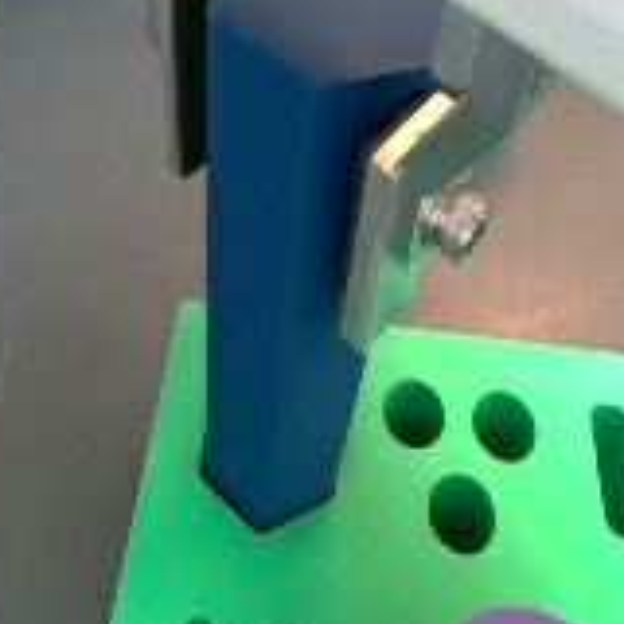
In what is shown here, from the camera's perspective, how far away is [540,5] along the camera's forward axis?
7.0cm

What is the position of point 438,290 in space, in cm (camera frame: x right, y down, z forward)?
(6.3, -0.8, 31.7)

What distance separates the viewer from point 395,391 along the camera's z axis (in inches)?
9.12

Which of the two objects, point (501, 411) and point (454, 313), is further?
point (454, 313)

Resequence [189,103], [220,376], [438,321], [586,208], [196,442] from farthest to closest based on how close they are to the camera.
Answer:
[586,208]
[438,321]
[196,442]
[220,376]
[189,103]

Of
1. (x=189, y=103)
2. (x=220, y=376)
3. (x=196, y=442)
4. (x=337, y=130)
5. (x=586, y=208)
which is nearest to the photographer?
(x=337, y=130)

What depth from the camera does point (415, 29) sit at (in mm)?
128

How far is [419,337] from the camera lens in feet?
0.787

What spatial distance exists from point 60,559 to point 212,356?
4.92 inches

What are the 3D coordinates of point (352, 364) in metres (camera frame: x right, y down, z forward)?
(0.011, 0.011, 0.171)

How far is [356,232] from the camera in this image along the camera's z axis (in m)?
0.126

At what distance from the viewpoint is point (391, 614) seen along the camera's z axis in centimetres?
19.0

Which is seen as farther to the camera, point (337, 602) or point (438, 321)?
point (438, 321)

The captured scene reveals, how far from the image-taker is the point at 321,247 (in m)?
0.137

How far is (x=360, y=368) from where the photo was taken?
175 millimetres

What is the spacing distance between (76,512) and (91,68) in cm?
24.4

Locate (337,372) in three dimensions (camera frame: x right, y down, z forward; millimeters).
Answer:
(7, 12, 168)

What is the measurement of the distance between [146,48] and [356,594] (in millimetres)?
325

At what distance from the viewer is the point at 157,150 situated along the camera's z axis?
36.4 cm

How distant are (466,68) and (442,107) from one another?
0.010m

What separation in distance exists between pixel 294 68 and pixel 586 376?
165 mm

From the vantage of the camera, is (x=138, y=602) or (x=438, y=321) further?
(x=438, y=321)
